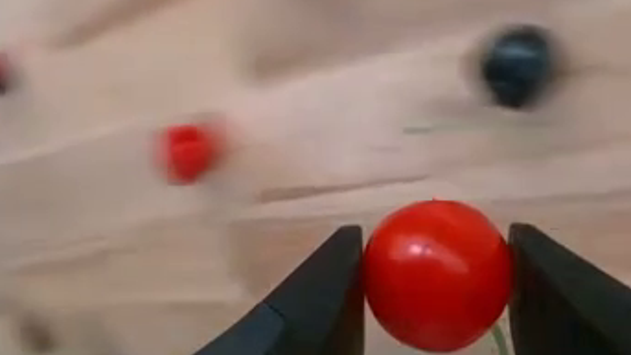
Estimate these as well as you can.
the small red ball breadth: 25 mm
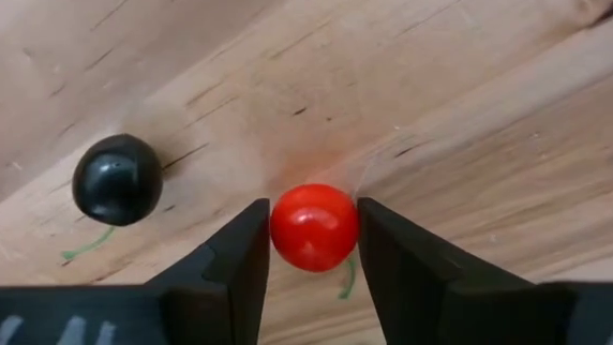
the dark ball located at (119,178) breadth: 23 mm
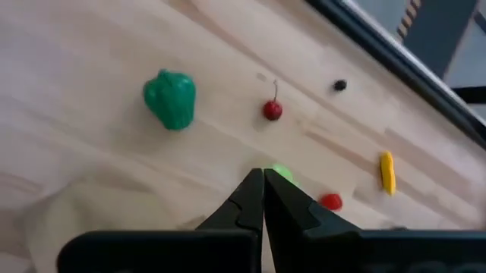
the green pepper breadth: 45 mm
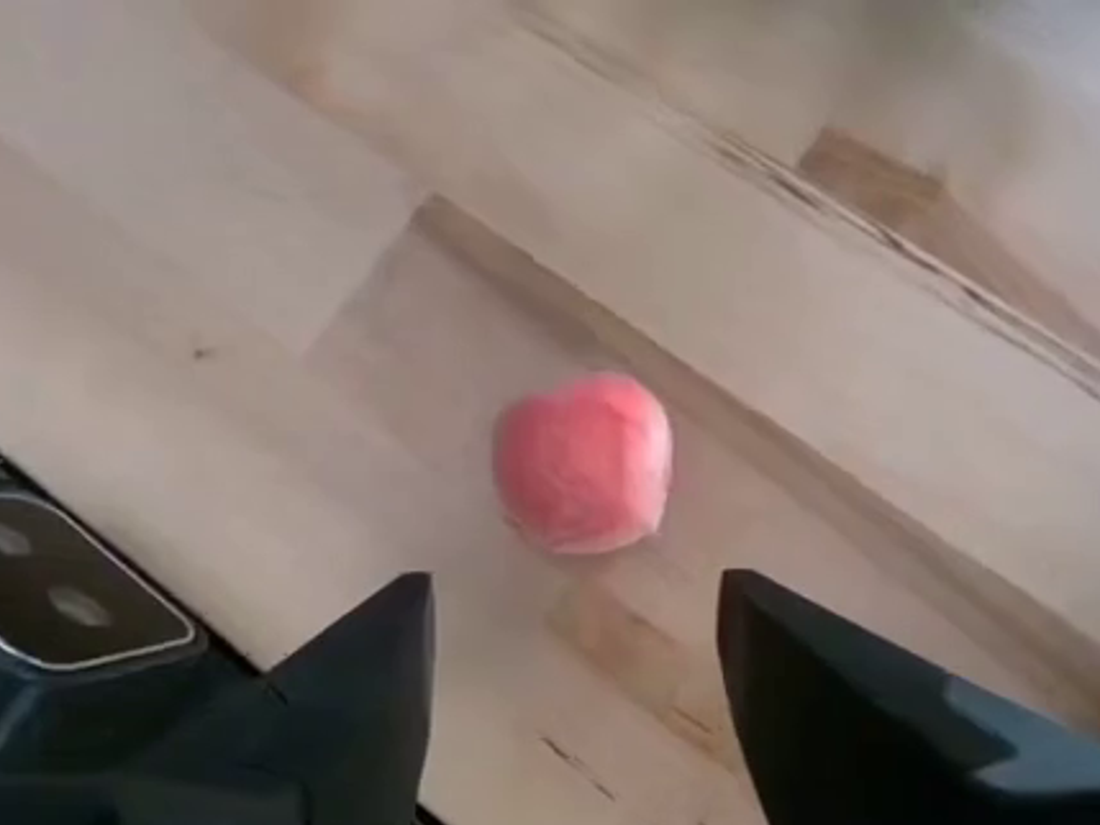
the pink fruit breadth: 29 mm
